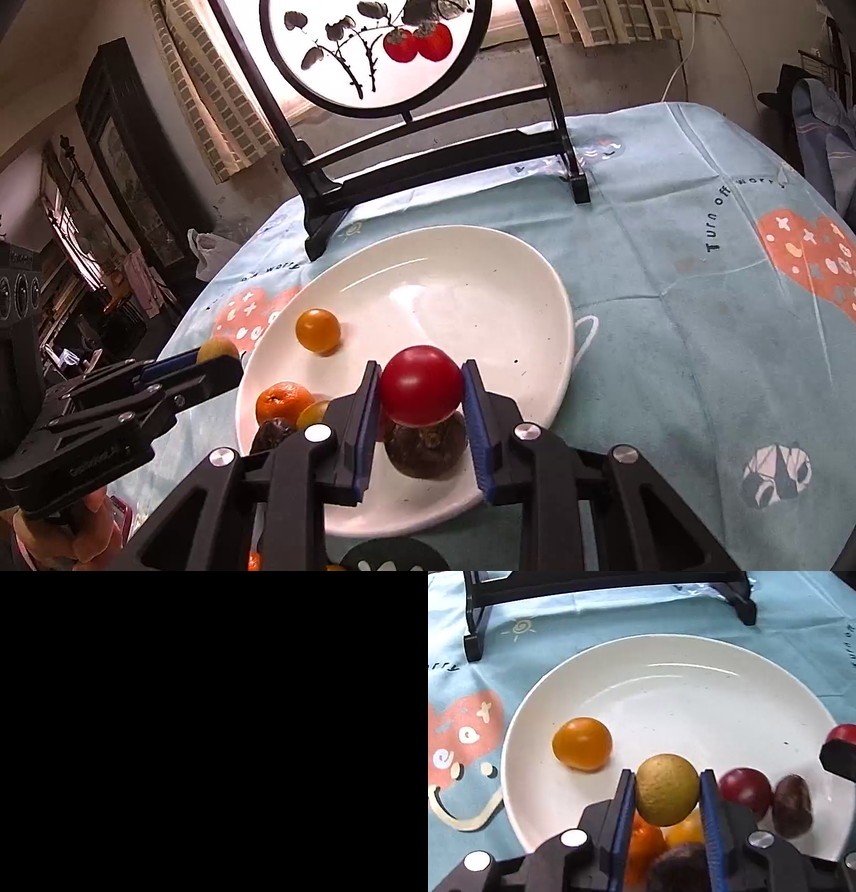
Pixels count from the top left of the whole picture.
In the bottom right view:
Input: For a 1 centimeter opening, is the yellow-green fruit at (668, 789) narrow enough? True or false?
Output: False
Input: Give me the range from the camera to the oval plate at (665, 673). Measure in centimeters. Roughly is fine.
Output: Roughly 30 centimeters from the viewpoint.
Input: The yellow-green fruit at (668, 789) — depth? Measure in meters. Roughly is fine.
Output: 0.11 meters or so.
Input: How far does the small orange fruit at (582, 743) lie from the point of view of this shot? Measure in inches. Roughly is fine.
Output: It's about 8 inches away.
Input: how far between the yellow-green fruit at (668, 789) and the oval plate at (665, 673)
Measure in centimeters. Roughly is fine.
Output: Around 20 centimeters.
